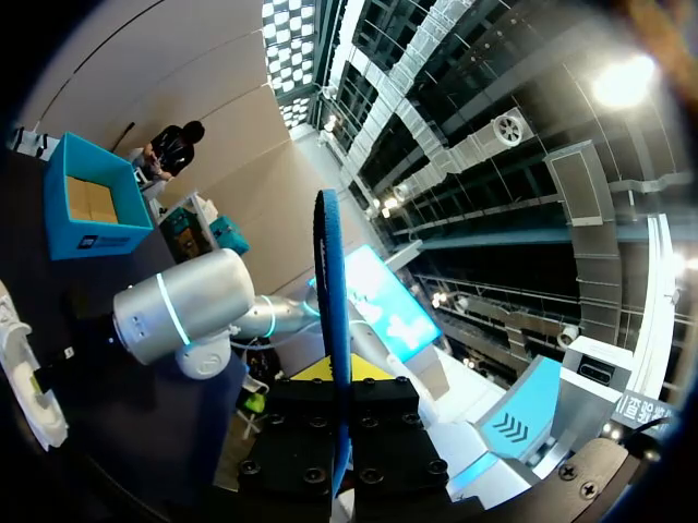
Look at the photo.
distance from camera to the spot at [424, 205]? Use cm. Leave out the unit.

685.9

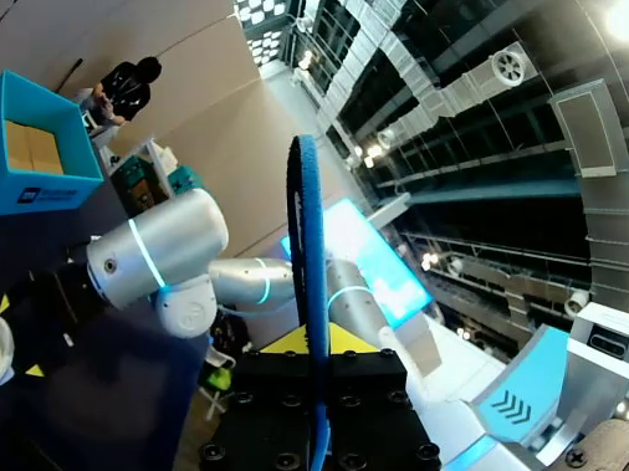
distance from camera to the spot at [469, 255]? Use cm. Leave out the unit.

667.2

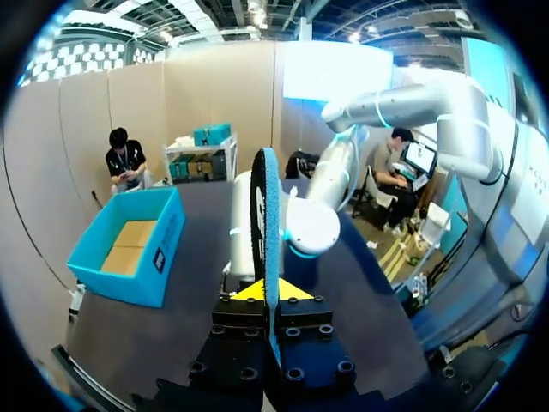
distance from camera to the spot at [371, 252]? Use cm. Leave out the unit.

54.4

